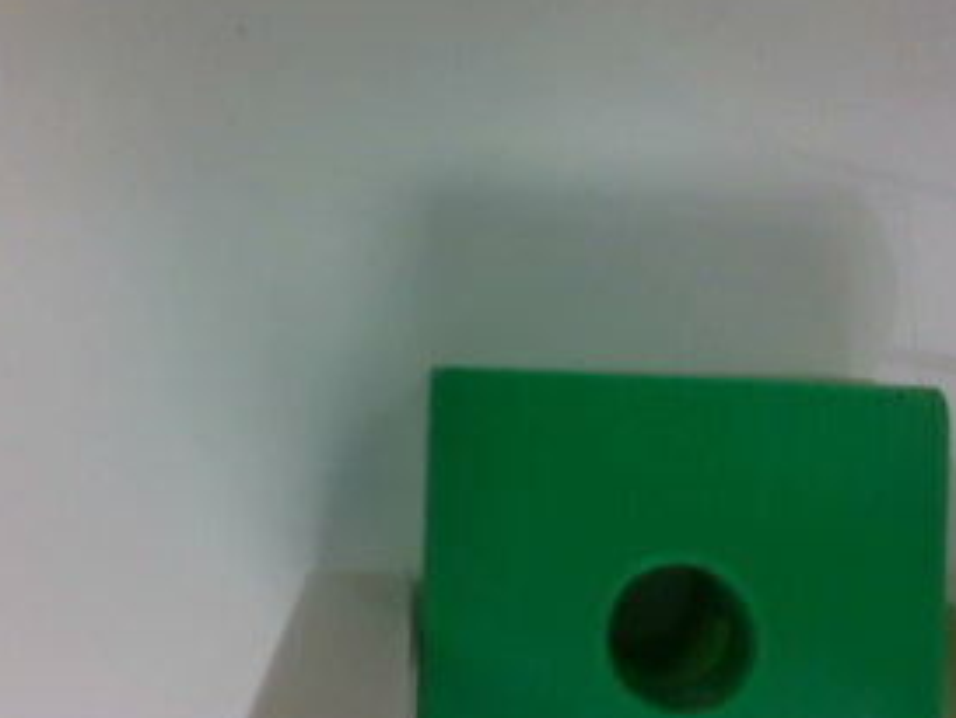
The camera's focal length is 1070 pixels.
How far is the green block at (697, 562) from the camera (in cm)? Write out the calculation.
Actual span ≈ 5.8 cm
Edges: (428, 555), (942, 569)
Apparent span = √((942 - 428)² + (569 - 555)²) = 514 px
Depth = focal length × actual span / apparent span = 1070 × 5.8 / 514 = 12.1 cm
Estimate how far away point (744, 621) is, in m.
0.12
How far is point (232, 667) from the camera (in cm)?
15.2
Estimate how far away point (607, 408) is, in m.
0.12
